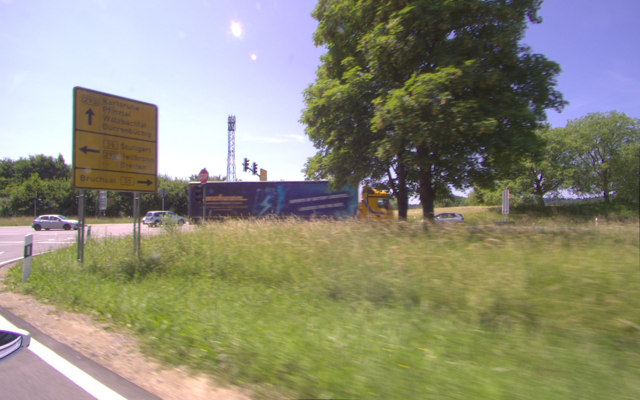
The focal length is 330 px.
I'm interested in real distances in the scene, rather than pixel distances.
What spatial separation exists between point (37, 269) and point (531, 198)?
49.9 meters

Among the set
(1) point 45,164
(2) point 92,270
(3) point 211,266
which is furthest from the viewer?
(1) point 45,164

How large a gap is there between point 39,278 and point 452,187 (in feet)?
45.2

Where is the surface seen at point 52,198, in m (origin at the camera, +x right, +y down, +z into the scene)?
(-46.26, -1.34, 56.42)

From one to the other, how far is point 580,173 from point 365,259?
4633 centimetres

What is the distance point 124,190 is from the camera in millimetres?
8947

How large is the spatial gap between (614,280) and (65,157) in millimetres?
83232

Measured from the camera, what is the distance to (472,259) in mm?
5370

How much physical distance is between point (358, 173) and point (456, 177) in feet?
14.7

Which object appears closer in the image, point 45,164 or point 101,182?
point 101,182

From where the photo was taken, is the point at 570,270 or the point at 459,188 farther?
the point at 459,188

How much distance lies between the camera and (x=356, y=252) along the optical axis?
6.88m

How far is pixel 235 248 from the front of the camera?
7081 mm

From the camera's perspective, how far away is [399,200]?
1743cm

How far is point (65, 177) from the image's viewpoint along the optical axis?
2519 inches

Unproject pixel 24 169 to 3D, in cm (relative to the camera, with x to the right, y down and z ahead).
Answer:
(-5484, -651, 6058)

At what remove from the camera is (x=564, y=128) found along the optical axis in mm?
50324

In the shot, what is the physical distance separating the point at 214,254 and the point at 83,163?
407cm

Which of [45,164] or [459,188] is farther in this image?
[45,164]

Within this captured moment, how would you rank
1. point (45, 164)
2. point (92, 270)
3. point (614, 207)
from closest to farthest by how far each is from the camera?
point (92, 270), point (614, 207), point (45, 164)

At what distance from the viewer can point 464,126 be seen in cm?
930

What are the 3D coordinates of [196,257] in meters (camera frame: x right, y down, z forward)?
(-3.00, 1.19, 7.90)

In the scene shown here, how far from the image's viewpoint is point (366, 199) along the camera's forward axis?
2564cm
